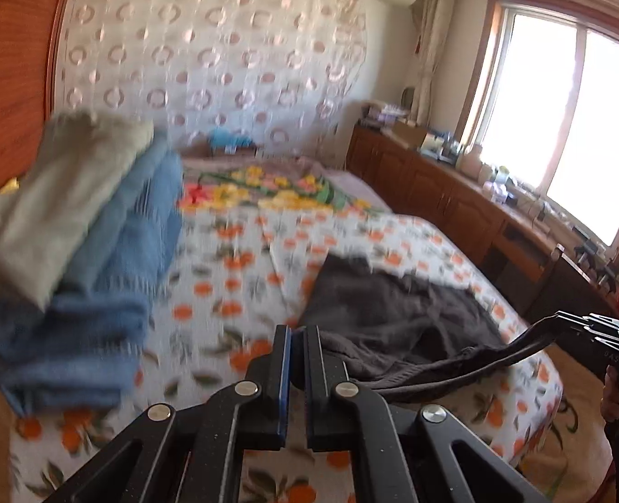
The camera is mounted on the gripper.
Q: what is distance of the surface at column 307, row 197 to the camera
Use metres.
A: 1.235 metres
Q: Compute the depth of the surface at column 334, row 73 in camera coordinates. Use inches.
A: 75.1 inches
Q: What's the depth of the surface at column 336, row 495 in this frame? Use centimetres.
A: 15.2 centimetres
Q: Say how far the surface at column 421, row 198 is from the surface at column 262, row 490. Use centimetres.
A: 182.7 centimetres
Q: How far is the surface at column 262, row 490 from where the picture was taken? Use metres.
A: 0.145 metres
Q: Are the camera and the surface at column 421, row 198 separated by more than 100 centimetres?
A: Yep
